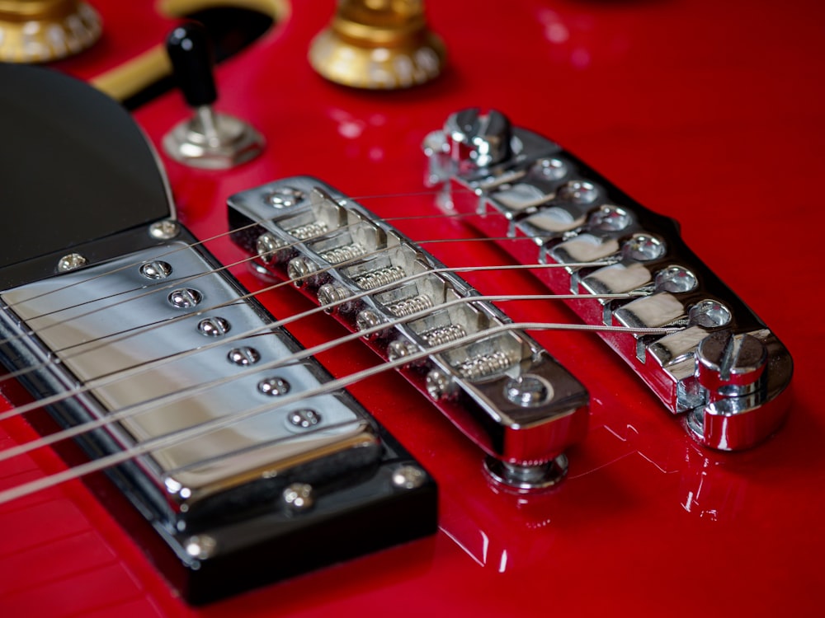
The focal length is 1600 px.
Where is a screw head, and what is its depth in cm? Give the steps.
Location: (730, 362)
Edge pixels: (696, 362), (766, 362)
Span in pixels = 766 − 696 = 70 px
Physical span ≈ 1.4 cm
Distance = focal length × physical span ÷ span in pixels = 1600 × 1.4 ÷ 70 = 32.0 cm
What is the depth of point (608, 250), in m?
0.365
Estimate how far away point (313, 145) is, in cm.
42.7
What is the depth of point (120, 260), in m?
0.349
